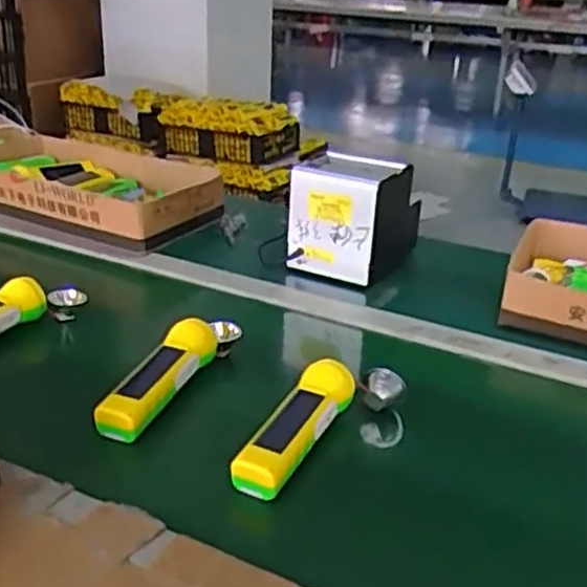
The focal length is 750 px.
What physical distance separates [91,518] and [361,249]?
20.52 inches

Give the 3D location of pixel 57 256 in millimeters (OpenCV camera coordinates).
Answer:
(-346, -54, 1095)

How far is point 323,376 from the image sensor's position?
2.346 feet

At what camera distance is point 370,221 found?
3.143 feet

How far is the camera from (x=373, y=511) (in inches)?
33.77

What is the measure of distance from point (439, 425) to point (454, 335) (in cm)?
10.4

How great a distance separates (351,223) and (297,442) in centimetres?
40.3

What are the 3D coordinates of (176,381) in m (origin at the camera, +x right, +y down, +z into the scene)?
(-0.111, 0.083, 0.714)

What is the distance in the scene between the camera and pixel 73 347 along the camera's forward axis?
88.8cm

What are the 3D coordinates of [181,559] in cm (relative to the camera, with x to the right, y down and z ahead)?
(-8.1, 19.3, 54.5)

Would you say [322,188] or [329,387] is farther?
[322,188]

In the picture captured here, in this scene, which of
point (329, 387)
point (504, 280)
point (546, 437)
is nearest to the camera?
point (329, 387)

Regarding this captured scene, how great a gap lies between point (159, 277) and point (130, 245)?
62mm

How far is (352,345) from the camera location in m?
1.028

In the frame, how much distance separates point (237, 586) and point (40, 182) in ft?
2.356

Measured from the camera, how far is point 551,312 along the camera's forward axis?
2.877 ft

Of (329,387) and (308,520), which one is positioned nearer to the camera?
(329,387)

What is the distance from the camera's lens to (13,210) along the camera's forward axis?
1.111 metres

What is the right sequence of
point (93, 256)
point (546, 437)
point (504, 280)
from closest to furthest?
1. point (546, 437)
2. point (504, 280)
3. point (93, 256)

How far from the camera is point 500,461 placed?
32.60 inches

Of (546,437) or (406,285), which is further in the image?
(406,285)

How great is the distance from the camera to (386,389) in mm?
728

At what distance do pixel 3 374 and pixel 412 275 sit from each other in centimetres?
53.3
